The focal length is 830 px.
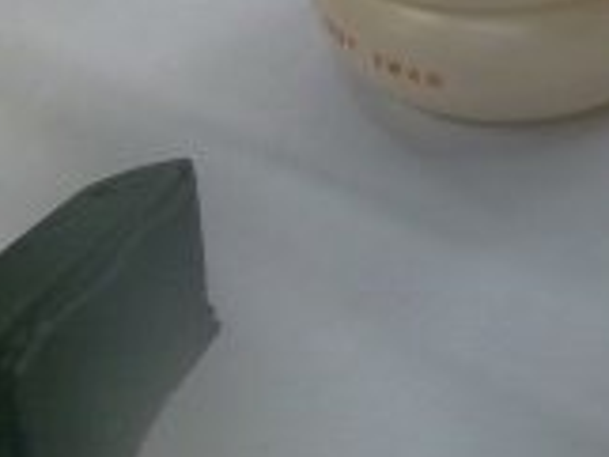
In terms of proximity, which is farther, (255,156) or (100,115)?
(100,115)

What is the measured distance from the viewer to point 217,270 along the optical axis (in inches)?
7.14

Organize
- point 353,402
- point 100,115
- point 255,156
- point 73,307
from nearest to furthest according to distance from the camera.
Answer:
point 73,307, point 353,402, point 255,156, point 100,115

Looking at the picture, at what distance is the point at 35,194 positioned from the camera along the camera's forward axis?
211 mm

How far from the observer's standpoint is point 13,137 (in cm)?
22.8

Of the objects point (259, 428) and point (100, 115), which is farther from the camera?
point (100, 115)

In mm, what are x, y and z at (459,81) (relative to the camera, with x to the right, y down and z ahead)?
(32, -31, 168)

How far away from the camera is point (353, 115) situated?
0.200 m

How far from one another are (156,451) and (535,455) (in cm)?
6.6

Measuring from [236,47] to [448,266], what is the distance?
3.82 inches

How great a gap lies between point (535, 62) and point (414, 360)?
0.208 feet

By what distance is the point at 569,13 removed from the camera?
153 mm

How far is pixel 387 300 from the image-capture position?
0.165 metres

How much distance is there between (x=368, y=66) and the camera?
181 mm

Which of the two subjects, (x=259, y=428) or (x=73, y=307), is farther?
(x=259, y=428)

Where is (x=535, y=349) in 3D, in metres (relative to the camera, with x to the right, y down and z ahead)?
(0.042, 0.022, 0.149)

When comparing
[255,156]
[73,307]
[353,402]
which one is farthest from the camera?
[255,156]

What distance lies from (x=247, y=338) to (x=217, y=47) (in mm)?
95

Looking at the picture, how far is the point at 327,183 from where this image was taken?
0.618ft

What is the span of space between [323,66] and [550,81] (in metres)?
0.070

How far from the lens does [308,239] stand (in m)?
0.180

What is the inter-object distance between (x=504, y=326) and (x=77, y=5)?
17.3 cm

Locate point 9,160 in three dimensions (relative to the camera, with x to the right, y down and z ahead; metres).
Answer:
(-0.070, -0.018, 0.222)
